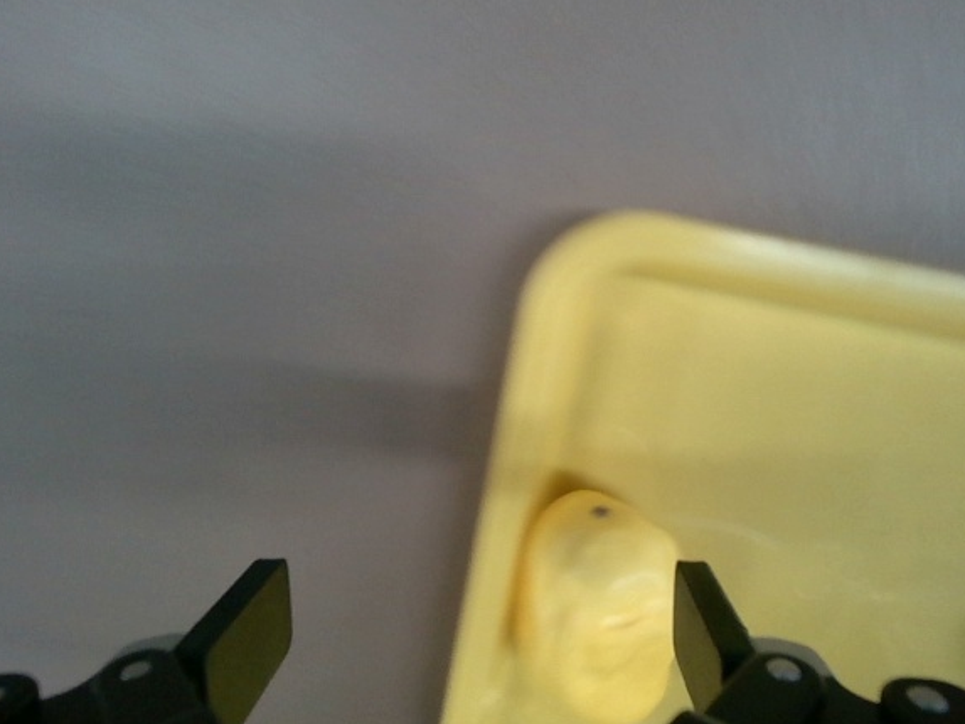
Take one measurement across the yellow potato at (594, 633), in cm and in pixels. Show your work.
Actual size ≈ 8.6 cm
Opposite edges: (590, 719), (601, 493)
Size in the image = √((601 - 590)² + (719 - 493)²) = 226 px
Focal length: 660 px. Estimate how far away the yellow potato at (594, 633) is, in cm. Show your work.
Depth = focal length × actual size / size in the image = 660 × 8.6 / 226 = 25.1 cm
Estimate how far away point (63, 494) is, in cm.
27.9
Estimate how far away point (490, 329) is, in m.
0.242
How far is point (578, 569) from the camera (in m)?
0.240
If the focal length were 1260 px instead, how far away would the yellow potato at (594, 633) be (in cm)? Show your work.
Depth = focal length × actual size / size in the image = 1260 × 8.6 / 226 = 47.9 cm
